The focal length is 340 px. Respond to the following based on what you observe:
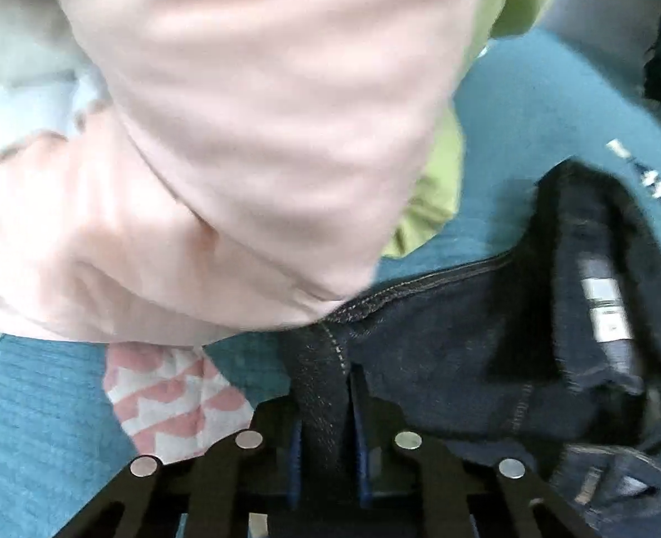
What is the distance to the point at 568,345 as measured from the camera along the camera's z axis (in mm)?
131

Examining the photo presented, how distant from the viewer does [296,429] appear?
3.31 inches

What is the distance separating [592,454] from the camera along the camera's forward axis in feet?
0.41

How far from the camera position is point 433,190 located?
0.521 feet

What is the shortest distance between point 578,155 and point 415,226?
8.69 inches

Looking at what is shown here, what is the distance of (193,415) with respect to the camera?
0.453ft

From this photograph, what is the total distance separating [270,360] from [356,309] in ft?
0.15

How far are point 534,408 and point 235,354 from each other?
0.16 meters

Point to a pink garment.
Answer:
[227,141]

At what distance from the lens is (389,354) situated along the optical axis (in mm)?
157

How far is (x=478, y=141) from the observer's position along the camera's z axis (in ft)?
0.78

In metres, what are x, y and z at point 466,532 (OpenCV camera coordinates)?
(0.025, 0.047, 0.045)

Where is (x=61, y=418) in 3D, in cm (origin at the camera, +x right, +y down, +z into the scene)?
(-14.6, 7.8, 12.8)

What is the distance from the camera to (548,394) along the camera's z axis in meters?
0.15

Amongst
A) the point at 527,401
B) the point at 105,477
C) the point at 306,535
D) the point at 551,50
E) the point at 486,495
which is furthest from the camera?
the point at 551,50

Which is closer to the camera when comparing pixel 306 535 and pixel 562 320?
pixel 306 535

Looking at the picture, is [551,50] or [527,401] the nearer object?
[527,401]

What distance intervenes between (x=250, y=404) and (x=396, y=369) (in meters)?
0.07
